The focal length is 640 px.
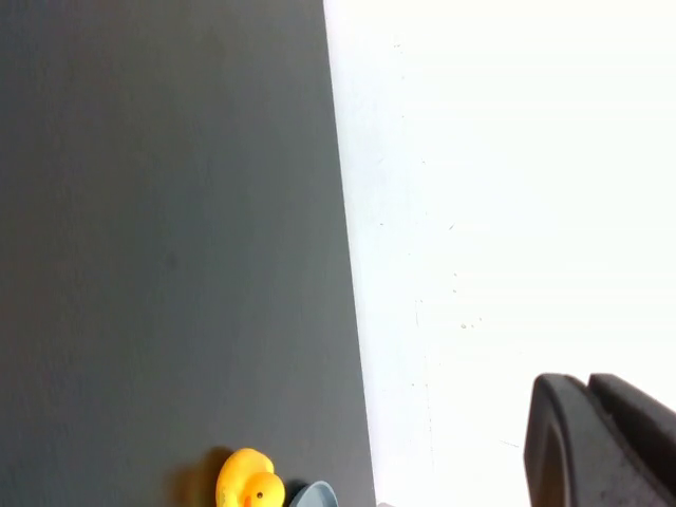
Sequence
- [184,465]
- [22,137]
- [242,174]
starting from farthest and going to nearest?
[242,174], [184,465], [22,137]

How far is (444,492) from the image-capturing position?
0.83 meters

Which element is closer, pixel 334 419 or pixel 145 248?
pixel 145 248

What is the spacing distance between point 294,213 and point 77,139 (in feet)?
0.92

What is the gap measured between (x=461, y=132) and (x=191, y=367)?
39.5 centimetres

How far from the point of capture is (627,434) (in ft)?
0.31

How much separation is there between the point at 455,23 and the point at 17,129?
0.47 meters

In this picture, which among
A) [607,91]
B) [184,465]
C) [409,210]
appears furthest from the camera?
[409,210]

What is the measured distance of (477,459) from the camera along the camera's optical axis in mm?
796

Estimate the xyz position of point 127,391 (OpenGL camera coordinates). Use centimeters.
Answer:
(-11.4, -7.1, -34.6)

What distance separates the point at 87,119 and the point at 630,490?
305 mm

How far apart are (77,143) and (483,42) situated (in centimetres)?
44.4

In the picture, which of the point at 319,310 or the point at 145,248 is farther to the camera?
the point at 319,310

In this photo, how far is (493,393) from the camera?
0.76 meters

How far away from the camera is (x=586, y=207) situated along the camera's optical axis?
0.65 meters

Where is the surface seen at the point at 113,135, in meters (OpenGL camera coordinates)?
(-0.119, 0.065, -0.338)

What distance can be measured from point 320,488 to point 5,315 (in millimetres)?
428

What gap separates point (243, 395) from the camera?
1.575ft

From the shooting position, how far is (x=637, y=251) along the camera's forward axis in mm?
648

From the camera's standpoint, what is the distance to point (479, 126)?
0.66 metres

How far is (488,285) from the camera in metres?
0.72

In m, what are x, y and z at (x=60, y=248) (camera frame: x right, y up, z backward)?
(-0.130, 0.005, -0.301)

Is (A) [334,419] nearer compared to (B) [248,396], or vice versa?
(B) [248,396]
